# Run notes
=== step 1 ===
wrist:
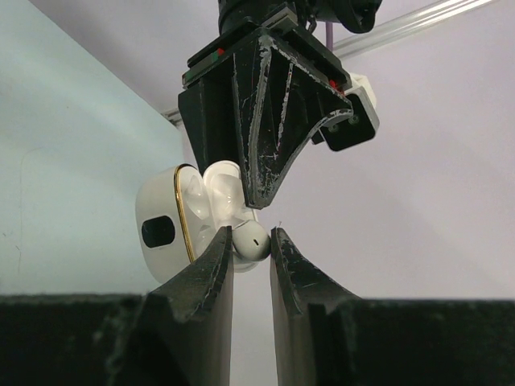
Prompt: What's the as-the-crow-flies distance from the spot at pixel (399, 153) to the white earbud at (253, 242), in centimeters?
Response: About 59.1 centimetres.

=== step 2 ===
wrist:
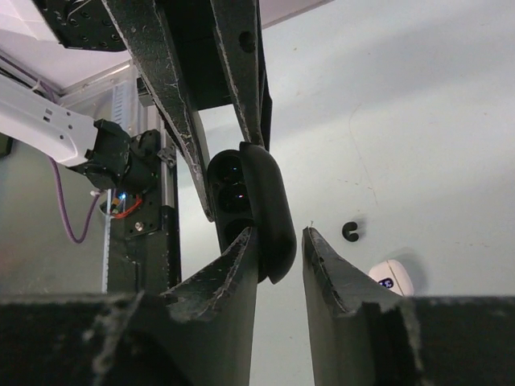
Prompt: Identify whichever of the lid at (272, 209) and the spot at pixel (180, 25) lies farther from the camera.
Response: The spot at pixel (180, 25).

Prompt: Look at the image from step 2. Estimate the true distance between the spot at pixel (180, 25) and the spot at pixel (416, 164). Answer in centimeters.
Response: About 38.2 centimetres.

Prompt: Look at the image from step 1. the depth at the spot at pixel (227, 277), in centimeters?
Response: About 9.8 centimetres.

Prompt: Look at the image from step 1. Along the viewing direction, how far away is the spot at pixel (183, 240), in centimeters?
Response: About 14.5 centimetres.

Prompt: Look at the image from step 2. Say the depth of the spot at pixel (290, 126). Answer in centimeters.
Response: About 55.8 centimetres.

